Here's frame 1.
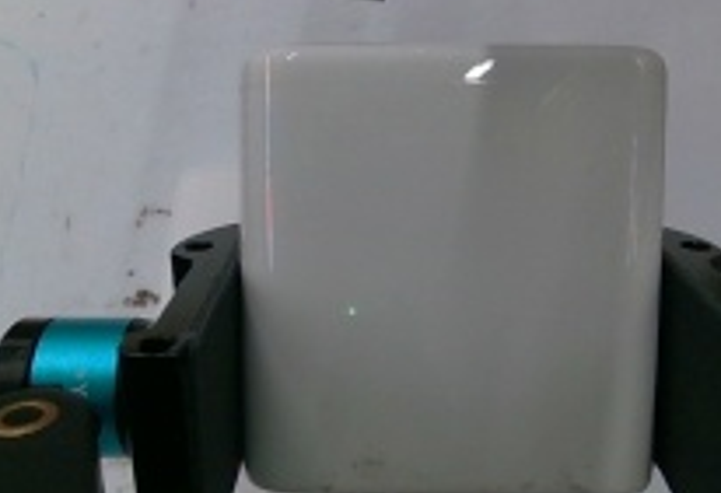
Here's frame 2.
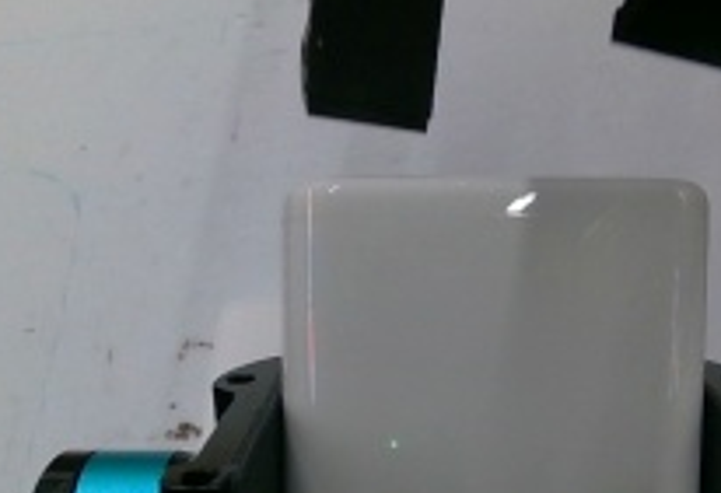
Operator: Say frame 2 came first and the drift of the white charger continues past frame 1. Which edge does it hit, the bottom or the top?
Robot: the top
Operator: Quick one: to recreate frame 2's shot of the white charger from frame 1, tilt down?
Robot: no
